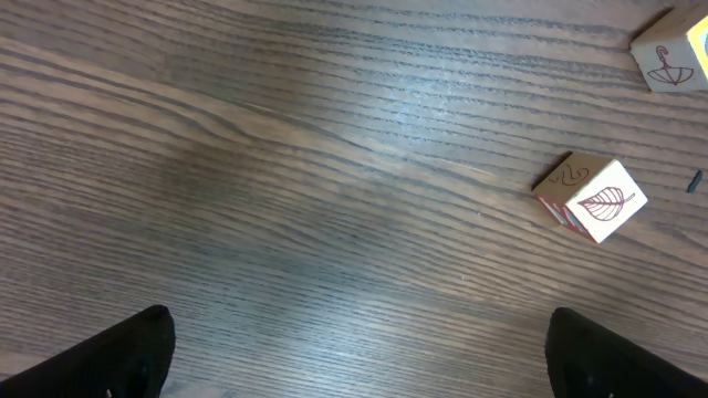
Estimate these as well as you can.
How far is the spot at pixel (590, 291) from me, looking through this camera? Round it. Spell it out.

twenty-one centimetres

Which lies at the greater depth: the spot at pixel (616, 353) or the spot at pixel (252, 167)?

the spot at pixel (252, 167)

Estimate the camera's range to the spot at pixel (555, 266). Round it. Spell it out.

twenty-one centimetres

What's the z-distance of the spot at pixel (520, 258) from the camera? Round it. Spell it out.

twenty centimetres

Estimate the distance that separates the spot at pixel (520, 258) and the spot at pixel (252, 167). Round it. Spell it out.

sixteen centimetres

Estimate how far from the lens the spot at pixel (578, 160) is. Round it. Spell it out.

eighteen centimetres

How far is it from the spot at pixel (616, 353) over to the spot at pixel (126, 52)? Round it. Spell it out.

twenty-one centimetres

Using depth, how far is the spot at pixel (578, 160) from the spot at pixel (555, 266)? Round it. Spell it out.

six centimetres

